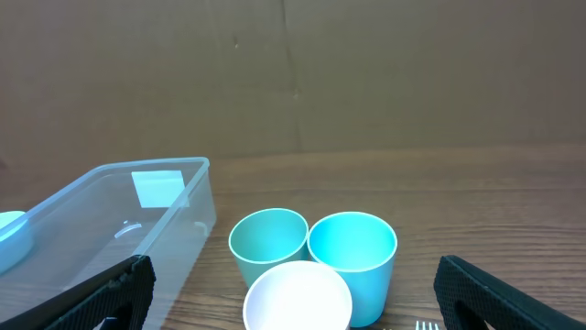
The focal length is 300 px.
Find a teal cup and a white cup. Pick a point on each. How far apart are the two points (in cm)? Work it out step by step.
Teal cup: at (352, 243), depth: about 29.6 cm
White cup: at (298, 296), depth: about 22.3 cm
Offset in the image plane: about 6.0 cm
Depth offset = 29.6 - 22.3 = 7.3 cm
Total distance = sqrt(offset in the image plane^2 + depth offset^2) = sqrt(6.0^2 + 7.3^2) = 9.4 cm
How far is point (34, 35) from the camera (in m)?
0.610
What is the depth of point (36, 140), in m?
0.738
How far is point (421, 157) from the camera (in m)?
0.558
